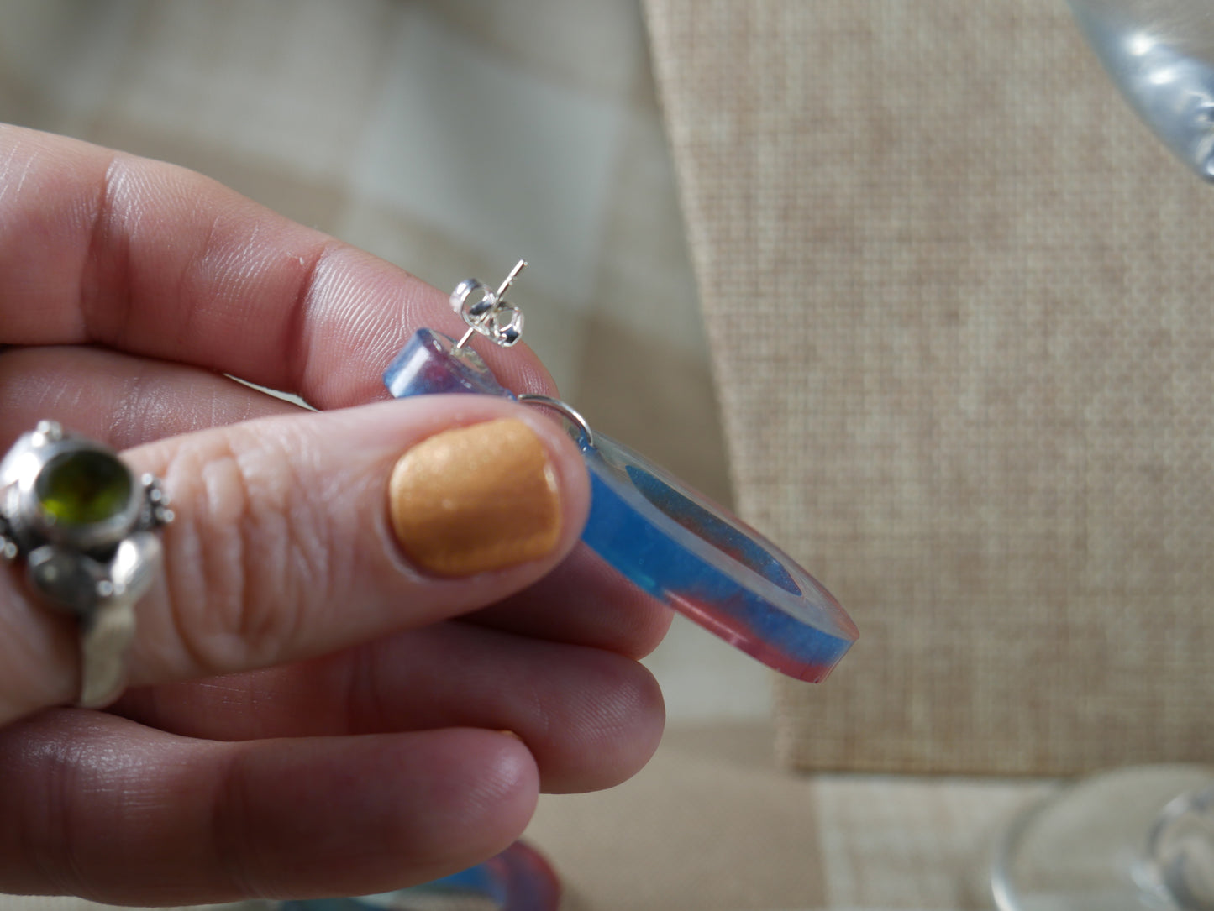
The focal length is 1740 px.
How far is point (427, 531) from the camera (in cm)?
11.9
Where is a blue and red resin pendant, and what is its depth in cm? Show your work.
Pixel: (654, 513)
Edges: (417, 332), (832, 666)
Apparent size = √((832 - 417)² + (666 - 332)²) = 533 px
Physical size ≈ 4.0 cm
Distance from the camera = focal length · physical size / apparent size = 1740 · 4.0 / 533 = 13.1 cm
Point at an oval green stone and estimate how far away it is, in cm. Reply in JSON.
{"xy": [84, 487], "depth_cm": 11.2}
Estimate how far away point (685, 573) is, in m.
0.125
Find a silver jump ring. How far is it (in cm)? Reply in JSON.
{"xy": [566, 414], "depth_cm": 14.6}
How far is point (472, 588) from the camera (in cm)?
12.3
